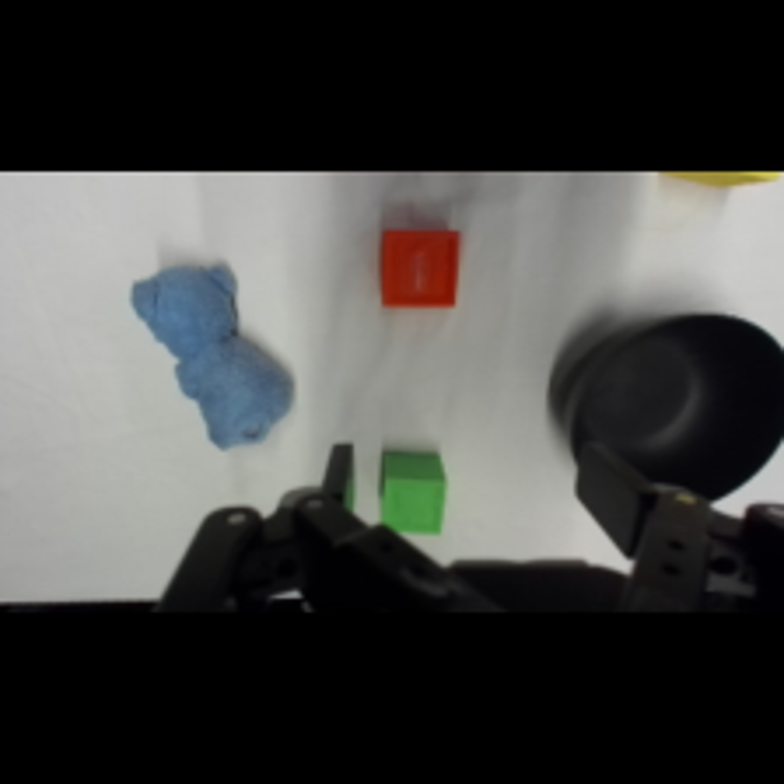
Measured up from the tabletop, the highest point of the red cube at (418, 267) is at 53 millimetres.
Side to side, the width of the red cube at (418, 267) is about 54 millimetres.
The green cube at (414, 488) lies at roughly 378 millimetres from the camera.
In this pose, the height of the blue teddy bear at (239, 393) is 66 millimetres.
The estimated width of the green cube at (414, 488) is 56 millimetres.
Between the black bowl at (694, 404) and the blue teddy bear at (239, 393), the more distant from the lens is the black bowl.
